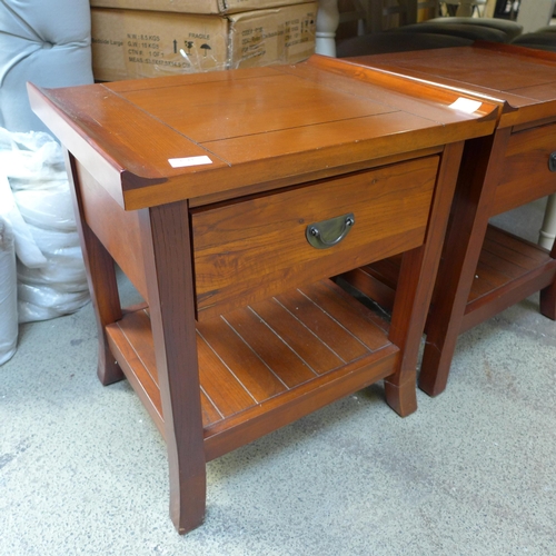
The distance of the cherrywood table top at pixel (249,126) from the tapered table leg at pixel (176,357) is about 1.1 feet.
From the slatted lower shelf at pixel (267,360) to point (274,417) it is 0.4 feet.
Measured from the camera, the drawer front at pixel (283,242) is 3.8 feet away.
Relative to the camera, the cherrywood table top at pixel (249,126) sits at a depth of 3.8 feet.
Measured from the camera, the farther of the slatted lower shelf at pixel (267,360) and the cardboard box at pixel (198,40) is the cardboard box.
